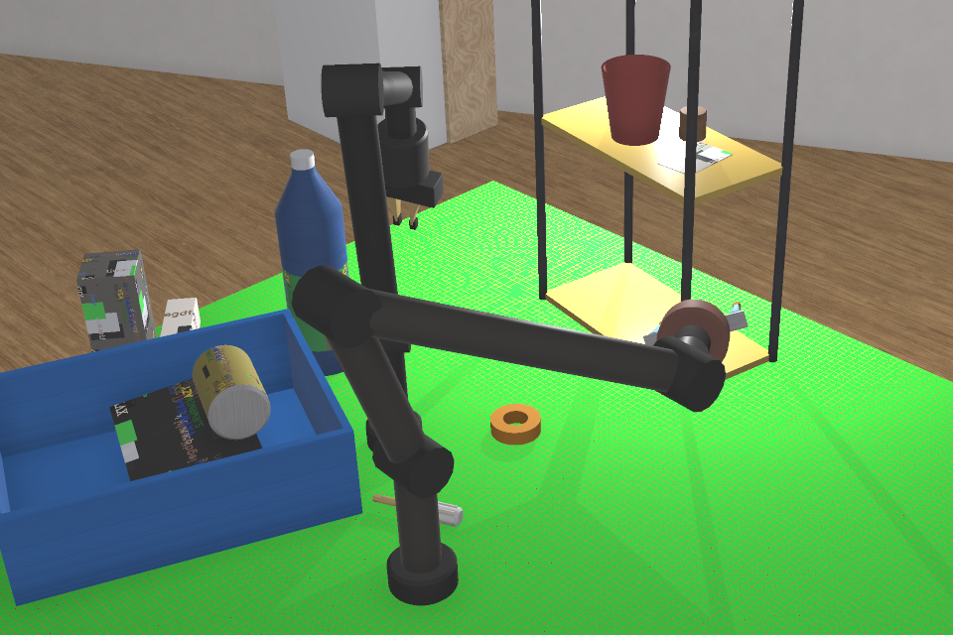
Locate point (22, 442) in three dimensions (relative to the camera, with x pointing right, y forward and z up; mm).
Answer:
(-576, 1820, -158)

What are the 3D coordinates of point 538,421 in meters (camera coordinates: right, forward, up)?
(0.078, 1.809, -0.131)

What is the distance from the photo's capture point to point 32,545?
5.099 ft

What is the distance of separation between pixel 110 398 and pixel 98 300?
0.419 feet

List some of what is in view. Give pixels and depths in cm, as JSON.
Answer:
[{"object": "card", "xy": [703, 158], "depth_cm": 181.9}, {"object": "cup", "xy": [635, 97], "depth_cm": 181.7}]

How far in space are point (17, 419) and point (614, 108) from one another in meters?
0.853

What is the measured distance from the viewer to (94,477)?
1.776m

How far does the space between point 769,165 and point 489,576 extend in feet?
2.060

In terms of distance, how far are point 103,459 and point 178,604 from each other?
0.304 meters

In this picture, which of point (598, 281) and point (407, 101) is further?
point (598, 281)

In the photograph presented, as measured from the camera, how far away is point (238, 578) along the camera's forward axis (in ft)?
5.272

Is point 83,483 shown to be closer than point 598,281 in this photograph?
Yes

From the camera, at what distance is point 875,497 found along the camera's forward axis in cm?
167.9

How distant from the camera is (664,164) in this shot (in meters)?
1.809

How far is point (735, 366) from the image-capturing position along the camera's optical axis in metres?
1.911

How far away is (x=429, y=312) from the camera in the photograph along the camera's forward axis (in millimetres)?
1360

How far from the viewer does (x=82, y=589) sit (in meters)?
1.603

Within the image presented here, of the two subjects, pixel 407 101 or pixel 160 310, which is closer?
pixel 407 101
